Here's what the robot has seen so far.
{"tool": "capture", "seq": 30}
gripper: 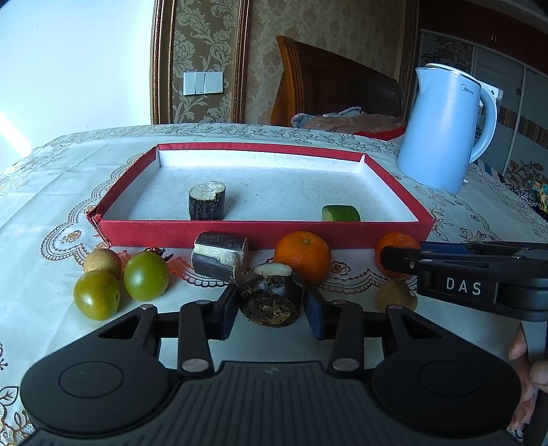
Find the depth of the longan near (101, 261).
15.5 centimeters
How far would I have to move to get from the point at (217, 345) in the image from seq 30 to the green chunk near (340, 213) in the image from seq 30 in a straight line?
14.7 centimeters
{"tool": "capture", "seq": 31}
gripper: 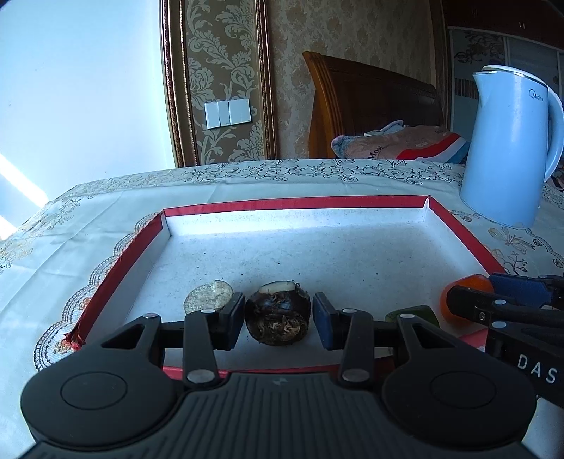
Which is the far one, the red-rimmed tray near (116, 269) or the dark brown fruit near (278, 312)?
the red-rimmed tray
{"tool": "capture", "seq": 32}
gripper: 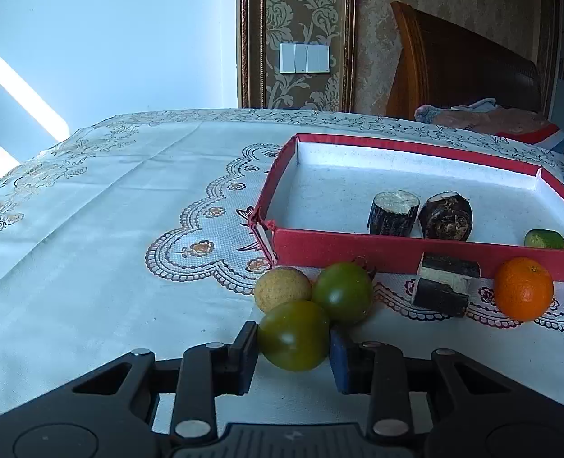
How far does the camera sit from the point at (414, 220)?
22.9 centimeters
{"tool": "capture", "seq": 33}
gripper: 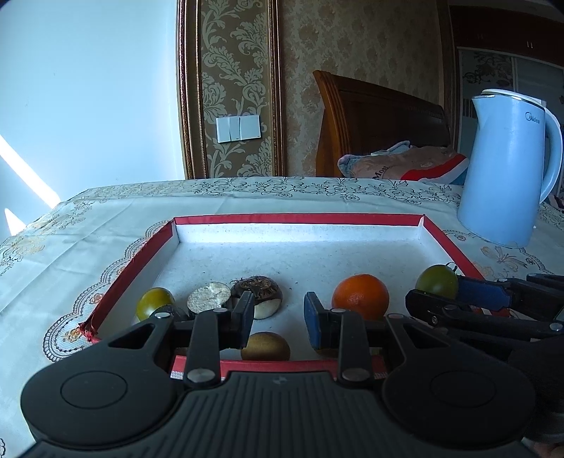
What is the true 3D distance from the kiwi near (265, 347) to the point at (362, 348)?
9.3 centimeters
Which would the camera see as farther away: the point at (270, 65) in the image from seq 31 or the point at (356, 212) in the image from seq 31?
the point at (270, 65) in the image from seq 31
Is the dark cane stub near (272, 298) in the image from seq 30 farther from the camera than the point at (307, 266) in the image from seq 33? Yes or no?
no
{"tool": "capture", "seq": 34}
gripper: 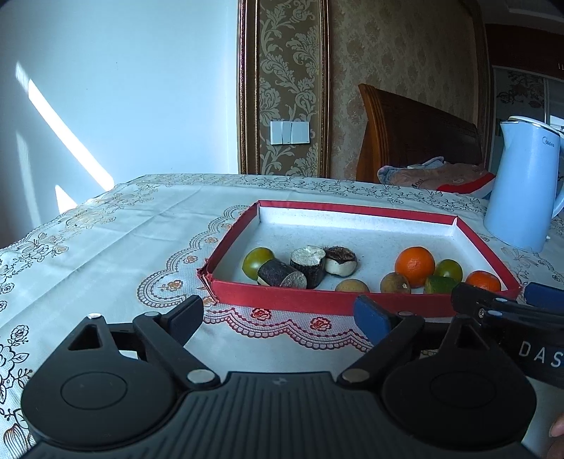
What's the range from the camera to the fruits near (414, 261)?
23.1 centimeters
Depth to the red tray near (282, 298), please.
21.4 centimeters
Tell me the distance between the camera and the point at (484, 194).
120.1 centimeters
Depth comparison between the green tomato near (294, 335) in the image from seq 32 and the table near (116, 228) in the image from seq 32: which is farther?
the table
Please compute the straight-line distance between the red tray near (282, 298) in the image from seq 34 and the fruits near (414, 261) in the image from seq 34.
13.3 centimeters
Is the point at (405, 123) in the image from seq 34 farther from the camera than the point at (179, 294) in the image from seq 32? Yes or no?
yes
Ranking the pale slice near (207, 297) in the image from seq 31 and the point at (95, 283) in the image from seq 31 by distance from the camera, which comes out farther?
the point at (95, 283) in the image from seq 31
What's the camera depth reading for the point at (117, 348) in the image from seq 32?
15.7 centimeters
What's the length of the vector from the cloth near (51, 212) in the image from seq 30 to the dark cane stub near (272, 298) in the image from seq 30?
29.4 centimeters
